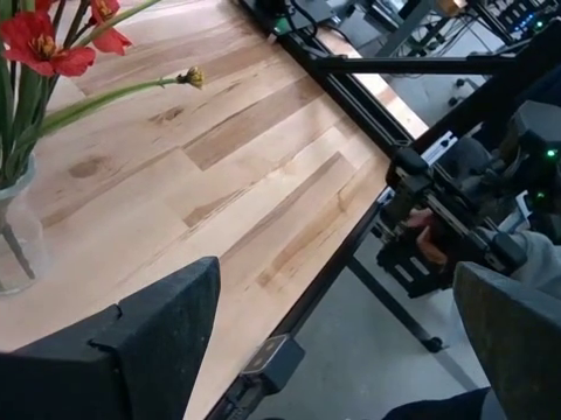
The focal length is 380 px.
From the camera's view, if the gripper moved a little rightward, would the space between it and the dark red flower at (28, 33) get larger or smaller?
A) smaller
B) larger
B) larger
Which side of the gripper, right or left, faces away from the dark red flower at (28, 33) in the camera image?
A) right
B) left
A) right
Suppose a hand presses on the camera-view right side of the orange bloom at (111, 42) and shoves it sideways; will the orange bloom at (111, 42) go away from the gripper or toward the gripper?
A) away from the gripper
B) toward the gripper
A) away from the gripper
